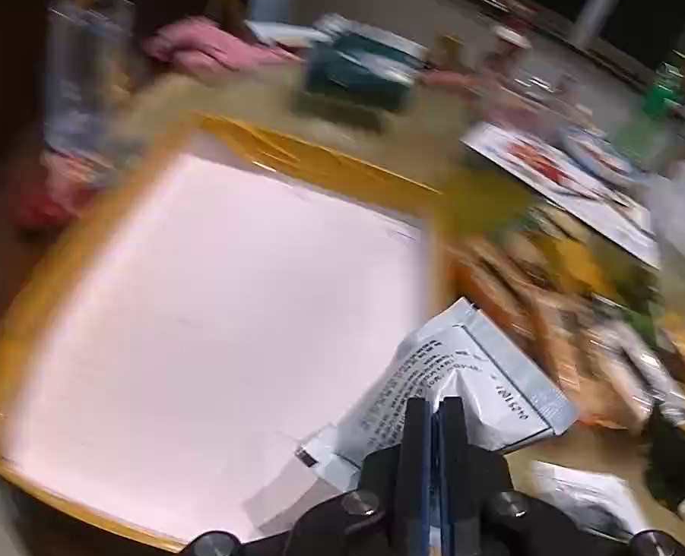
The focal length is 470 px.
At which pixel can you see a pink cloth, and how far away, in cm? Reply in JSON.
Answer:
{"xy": [205, 43], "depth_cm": 58.3}

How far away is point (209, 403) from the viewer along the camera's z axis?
241 mm

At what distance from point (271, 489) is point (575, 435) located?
0.828 ft

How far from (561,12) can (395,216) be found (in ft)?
5.049

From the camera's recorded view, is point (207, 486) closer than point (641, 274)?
Yes

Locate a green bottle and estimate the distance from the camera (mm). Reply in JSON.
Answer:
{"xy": [655, 105], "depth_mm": 769}

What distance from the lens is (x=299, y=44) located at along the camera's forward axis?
71.8 cm

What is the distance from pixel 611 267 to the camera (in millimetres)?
495

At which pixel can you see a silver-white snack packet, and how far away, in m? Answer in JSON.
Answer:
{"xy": [457, 378], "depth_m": 0.130}

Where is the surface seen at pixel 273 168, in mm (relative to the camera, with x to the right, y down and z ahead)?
(-60, -92, 388)

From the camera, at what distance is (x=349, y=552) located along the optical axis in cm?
6.8

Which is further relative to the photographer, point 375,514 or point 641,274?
point 641,274

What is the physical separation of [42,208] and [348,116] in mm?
412

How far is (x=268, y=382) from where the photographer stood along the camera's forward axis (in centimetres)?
26.1

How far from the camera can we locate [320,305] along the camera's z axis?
0.314 m

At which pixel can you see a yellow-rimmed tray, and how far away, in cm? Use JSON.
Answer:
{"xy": [313, 157], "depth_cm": 38.1}

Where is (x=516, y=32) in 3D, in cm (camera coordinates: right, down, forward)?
(33.4, -51.2, 82.0)

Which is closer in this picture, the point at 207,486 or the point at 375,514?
the point at 375,514

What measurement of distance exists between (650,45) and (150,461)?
184.6 cm

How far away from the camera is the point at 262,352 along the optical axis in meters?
0.274

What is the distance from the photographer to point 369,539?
2.82 inches

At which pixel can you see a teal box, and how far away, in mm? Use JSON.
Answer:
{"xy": [359, 66], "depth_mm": 533}
